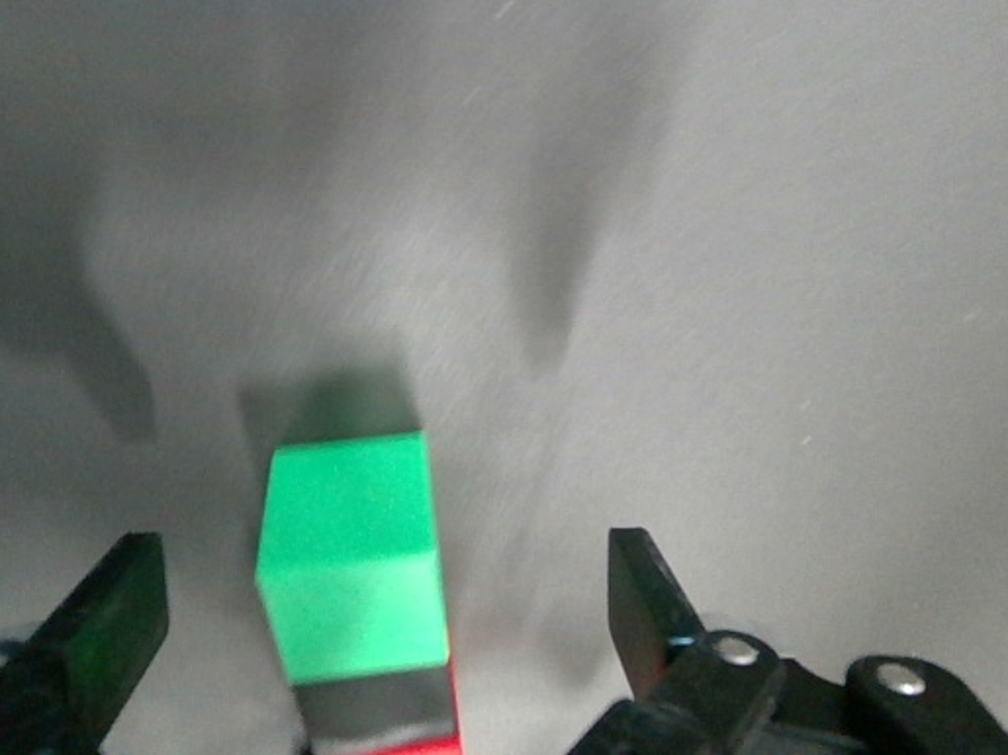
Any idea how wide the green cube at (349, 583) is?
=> Looks like 1.4 in.
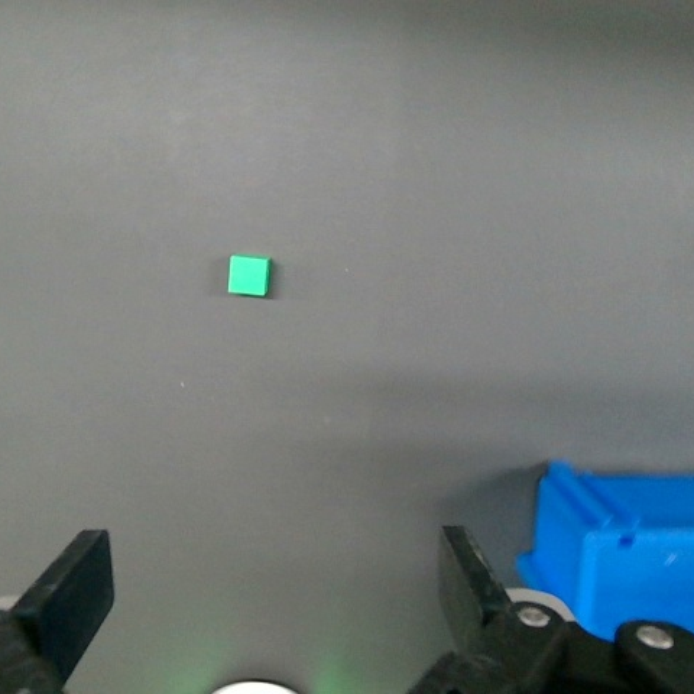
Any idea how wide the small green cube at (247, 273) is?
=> Looks like 1.6 in.
